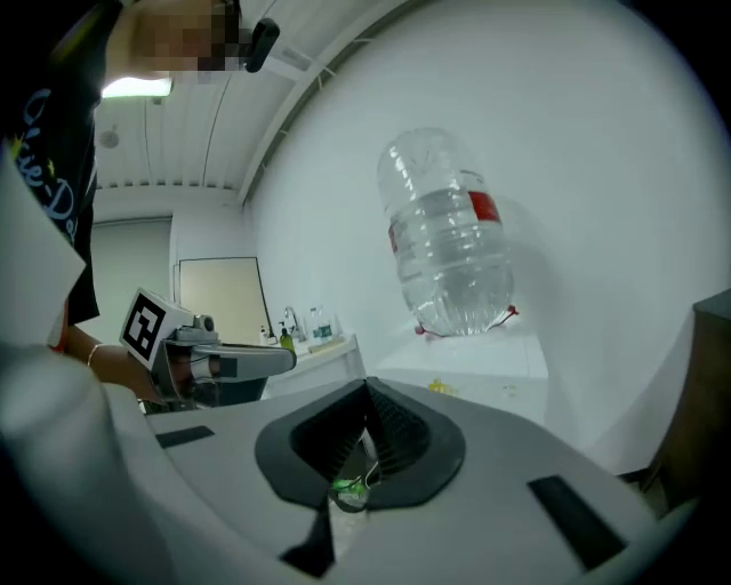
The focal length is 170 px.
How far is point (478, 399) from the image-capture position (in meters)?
0.207

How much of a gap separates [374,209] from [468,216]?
0.537 m

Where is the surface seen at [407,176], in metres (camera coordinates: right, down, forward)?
(0.080, -0.225, 0.299)

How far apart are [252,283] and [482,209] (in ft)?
7.098

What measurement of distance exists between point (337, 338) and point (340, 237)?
520mm

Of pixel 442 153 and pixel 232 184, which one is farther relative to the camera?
pixel 232 184

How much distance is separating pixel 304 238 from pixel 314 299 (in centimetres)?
42.7

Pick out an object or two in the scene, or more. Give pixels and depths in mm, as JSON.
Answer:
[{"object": "bottle", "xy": [451, 240], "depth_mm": 267}]

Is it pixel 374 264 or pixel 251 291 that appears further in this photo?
pixel 251 291

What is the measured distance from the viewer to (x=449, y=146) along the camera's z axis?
27.1cm

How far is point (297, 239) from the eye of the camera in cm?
117.1

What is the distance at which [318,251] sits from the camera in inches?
39.85

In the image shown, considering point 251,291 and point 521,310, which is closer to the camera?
point 521,310

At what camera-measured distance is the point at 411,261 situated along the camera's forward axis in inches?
12.62

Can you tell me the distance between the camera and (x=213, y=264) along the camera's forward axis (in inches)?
60.23

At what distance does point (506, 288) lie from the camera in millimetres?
262

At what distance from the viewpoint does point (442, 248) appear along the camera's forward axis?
27.7 centimetres

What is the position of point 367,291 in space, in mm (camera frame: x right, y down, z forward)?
(4, 5, 787)
